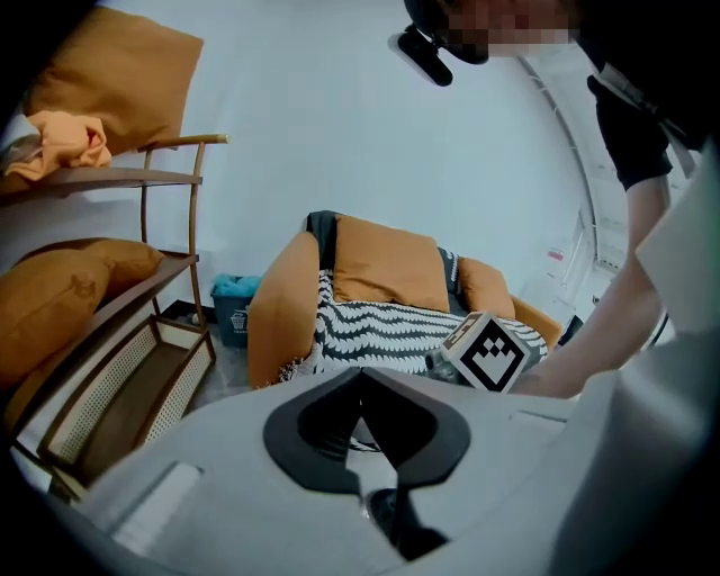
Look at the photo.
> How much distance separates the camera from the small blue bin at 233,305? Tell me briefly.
I'd estimate 59.5 cm.
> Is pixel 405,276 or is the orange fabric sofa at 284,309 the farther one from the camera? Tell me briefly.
Pixel 405,276 is further.
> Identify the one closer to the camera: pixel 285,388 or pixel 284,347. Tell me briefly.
Going with pixel 285,388.
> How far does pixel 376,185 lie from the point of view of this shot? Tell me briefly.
76.6 cm.
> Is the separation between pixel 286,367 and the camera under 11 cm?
No.
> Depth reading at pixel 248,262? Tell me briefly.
Its depth is about 74.8 cm.
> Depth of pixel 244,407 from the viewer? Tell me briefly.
About 5.4 cm from the camera.
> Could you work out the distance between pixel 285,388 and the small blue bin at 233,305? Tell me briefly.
It comes to 70.6 cm.
